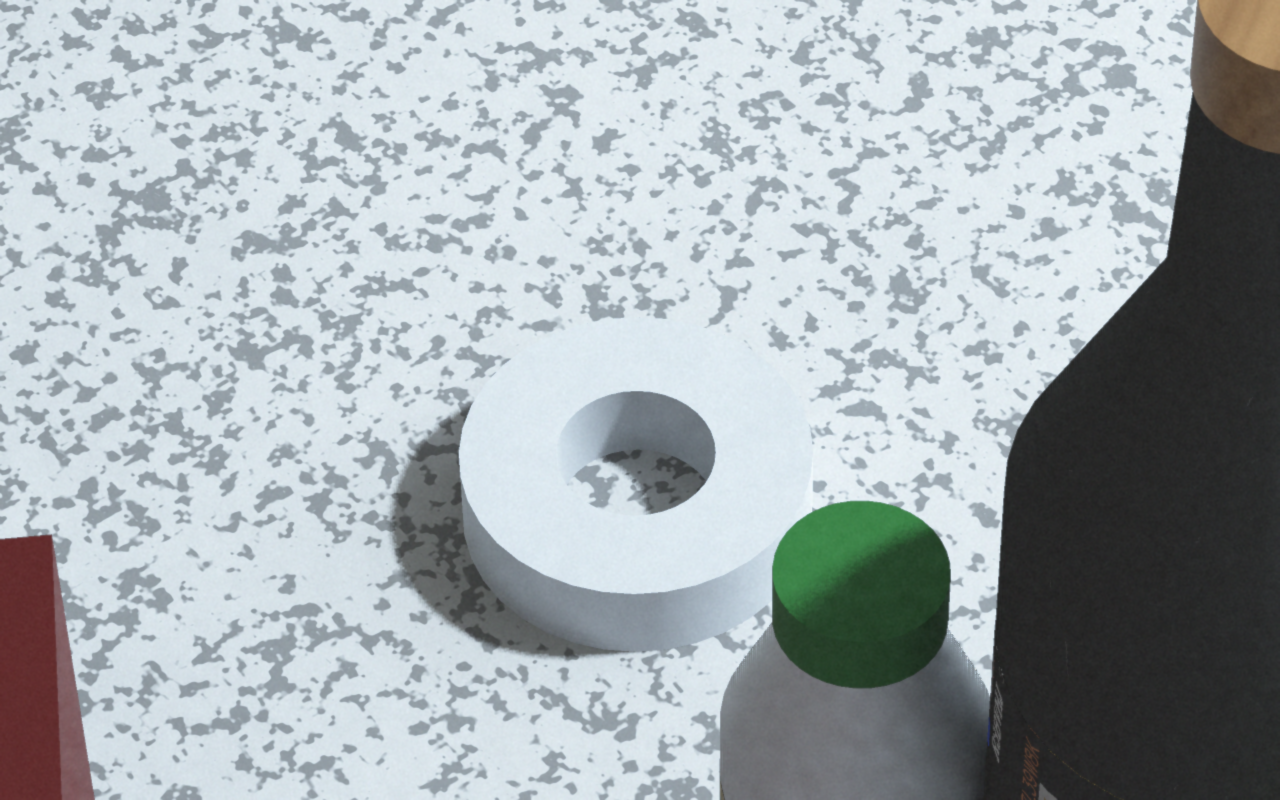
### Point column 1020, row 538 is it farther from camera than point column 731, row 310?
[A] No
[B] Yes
A

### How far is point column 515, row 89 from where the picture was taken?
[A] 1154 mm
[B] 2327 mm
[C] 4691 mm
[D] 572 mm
A

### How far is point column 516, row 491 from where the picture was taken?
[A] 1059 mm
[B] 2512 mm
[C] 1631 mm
A

